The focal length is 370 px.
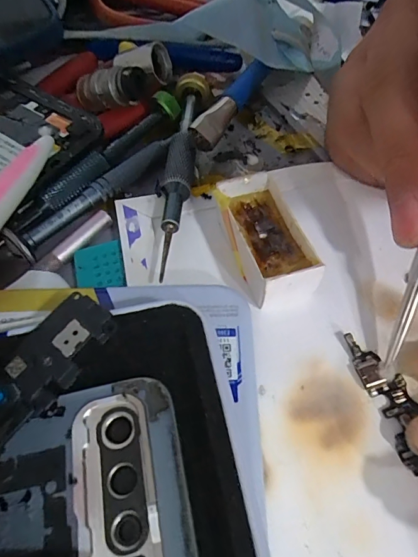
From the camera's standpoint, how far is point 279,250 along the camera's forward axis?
0.13 metres

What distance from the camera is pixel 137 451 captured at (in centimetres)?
9.0

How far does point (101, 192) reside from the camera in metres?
0.16

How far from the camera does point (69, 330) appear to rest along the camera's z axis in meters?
0.10

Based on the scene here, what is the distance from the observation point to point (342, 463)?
0.335 feet

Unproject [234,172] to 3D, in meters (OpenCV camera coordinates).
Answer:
(0.012, -0.049, 0.174)

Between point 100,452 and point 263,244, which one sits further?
point 263,244

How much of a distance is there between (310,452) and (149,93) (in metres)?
0.17

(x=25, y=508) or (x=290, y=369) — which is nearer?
(x=25, y=508)

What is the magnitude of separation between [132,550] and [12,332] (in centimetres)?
6.0

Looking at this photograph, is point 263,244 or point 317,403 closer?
point 317,403

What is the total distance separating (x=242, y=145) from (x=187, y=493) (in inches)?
6.12

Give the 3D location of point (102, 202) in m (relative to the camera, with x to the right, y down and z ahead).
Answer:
(-0.046, -0.033, 0.162)

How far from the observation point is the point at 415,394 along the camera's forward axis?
11.2cm

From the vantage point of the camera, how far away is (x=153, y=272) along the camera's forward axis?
13.6 cm

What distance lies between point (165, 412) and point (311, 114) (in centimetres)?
18.4

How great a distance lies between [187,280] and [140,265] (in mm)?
19

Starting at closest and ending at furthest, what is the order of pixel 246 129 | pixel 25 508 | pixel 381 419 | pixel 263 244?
pixel 25 508, pixel 381 419, pixel 263 244, pixel 246 129

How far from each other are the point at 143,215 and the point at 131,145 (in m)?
0.05

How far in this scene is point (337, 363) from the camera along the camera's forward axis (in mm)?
117

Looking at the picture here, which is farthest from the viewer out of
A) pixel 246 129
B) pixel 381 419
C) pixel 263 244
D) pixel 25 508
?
pixel 246 129

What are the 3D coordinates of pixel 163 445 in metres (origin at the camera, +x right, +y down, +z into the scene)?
(-0.011, 0.040, 0.089)

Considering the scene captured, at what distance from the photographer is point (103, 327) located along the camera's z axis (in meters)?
0.10
